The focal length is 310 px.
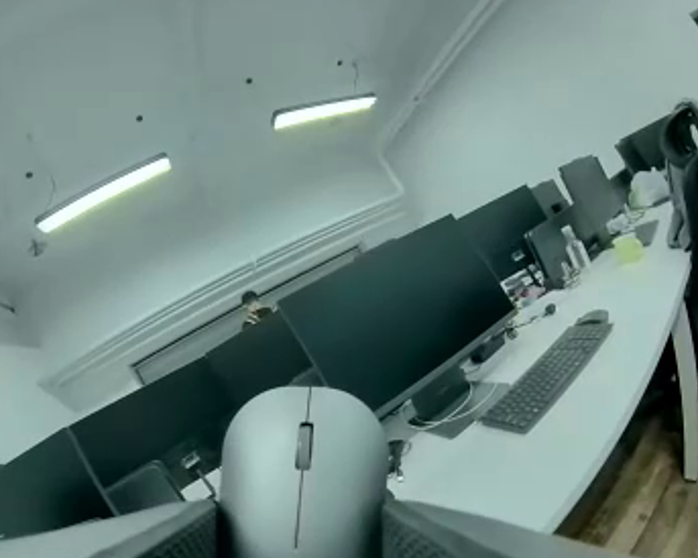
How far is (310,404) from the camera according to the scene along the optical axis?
0.10 meters

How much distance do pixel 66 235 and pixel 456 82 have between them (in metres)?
4.54

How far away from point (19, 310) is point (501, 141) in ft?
18.48

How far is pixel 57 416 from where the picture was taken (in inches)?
79.84

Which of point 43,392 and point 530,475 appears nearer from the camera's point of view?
point 530,475

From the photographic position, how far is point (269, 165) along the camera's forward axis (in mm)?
3876

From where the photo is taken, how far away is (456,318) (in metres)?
0.72

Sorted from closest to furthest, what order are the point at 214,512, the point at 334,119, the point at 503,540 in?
the point at 503,540 < the point at 214,512 < the point at 334,119

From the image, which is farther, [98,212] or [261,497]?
[98,212]

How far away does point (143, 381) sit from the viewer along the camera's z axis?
2.96 metres

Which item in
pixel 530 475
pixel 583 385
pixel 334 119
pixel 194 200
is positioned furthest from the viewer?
pixel 334 119

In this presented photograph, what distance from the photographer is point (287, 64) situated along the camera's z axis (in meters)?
2.87

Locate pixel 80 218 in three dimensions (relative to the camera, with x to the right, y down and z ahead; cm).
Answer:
(-268.1, -74.8, 247.1)

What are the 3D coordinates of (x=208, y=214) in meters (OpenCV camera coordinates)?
(-1.623, -0.803, 3.411)

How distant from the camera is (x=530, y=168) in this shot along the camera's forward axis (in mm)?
3069

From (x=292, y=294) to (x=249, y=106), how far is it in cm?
313.4

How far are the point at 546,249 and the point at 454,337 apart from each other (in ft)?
2.90

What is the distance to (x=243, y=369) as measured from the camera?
93.6cm

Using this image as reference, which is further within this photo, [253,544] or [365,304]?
[365,304]

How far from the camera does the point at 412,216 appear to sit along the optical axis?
4.66m

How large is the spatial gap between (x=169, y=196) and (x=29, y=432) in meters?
2.79

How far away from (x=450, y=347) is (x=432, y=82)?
3828mm

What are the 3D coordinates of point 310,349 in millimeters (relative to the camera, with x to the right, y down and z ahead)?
(-77, 142, 605)
